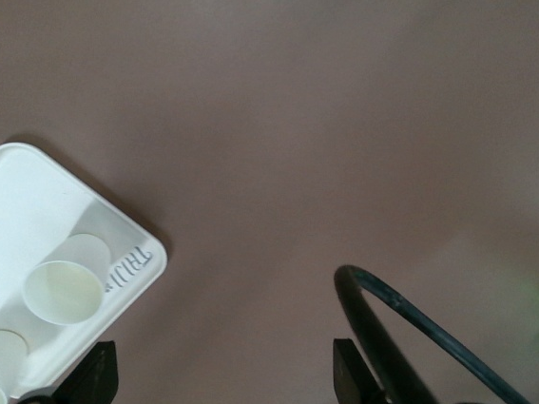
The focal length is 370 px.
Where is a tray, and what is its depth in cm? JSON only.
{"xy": [21, 204], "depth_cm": 39.9}
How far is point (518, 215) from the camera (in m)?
0.494
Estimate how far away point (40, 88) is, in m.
0.362
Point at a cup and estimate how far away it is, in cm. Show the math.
Position in the image: (63, 290)
Edge pixels: (38, 317), (107, 247)
Size in the image = √((107 - 38)² + (317 - 247)²) = 98 px
Physical size ≈ 9.8 cm
Distance from the camera = focal length · physical size / size in the image = 370 · 9.8 / 98 = 37.0 cm
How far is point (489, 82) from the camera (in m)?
0.418
